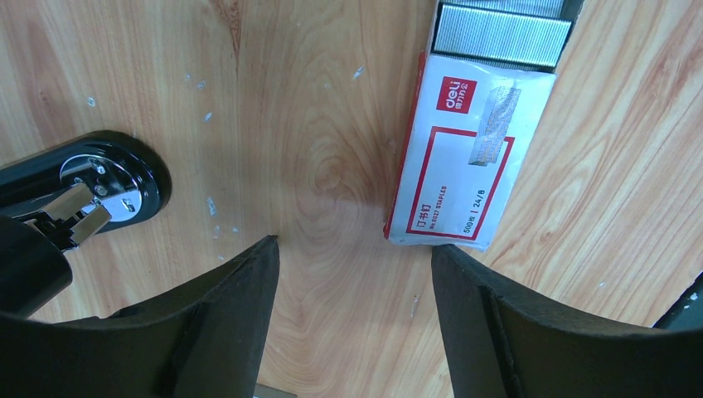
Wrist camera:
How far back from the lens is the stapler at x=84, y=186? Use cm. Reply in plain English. From where the picture was taken, the stapler at x=84, y=186 is about 11.6 centimeters away.
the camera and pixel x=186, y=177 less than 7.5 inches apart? Yes
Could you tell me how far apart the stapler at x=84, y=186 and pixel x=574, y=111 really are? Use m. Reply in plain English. From the stapler at x=84, y=186 to pixel x=574, y=111 it is 0.164 meters.
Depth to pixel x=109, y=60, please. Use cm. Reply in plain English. Relative to the camera, pixel x=109, y=60 sits at a depth of 11.5 centimeters.
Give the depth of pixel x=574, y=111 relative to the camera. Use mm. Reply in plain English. The camera is separated from pixel x=574, y=111 by 119 millimeters.
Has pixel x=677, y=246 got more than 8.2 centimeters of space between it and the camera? Yes
